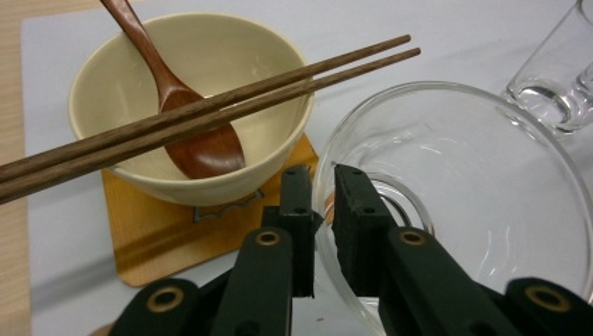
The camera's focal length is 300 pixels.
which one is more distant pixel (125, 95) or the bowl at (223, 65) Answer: The bowl at (223, 65).
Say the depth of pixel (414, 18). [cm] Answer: I'd estimate 32.3 cm.
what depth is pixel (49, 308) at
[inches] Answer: About 6.3 in.
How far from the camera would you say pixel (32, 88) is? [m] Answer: It's roughly 0.233 m from the lens.
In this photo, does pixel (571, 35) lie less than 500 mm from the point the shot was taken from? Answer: Yes
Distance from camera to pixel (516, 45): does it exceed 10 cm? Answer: Yes
